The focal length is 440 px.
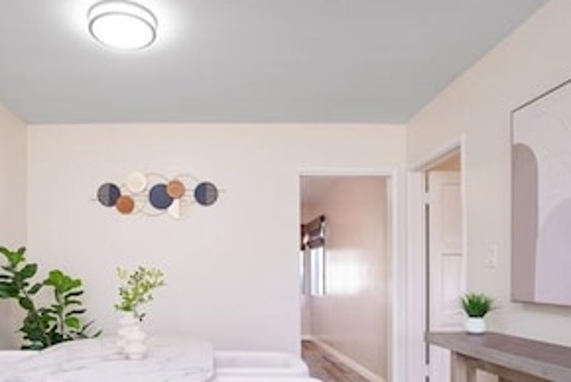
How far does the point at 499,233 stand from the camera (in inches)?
104

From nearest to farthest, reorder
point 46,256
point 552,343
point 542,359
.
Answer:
point 542,359, point 552,343, point 46,256

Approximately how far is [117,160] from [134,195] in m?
0.34

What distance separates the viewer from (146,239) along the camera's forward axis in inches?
144

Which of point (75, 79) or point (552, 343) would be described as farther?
point (75, 79)

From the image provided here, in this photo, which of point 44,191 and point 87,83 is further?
point 44,191

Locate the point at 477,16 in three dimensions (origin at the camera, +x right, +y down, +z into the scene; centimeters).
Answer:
(91, -81, 251)

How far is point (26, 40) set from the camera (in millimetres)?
2460

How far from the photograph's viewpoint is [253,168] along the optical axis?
3.88 m

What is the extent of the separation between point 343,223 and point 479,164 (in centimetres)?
330

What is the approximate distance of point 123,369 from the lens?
158cm

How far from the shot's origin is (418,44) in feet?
9.04

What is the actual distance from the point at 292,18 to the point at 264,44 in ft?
0.92

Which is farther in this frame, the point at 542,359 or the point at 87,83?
the point at 87,83

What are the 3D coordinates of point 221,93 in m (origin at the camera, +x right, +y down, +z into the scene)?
(-0.49, -0.65, 3.28)

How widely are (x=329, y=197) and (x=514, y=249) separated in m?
4.41

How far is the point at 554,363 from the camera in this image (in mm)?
1638

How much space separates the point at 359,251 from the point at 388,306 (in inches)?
58.0

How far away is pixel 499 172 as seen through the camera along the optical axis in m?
2.70

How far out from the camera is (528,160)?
7.86 feet

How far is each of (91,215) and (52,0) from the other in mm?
1958

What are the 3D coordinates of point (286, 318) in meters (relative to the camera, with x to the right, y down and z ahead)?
(-0.02, 1.12, 3.68)

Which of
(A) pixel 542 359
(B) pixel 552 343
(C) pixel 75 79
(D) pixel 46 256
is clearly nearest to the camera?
(A) pixel 542 359
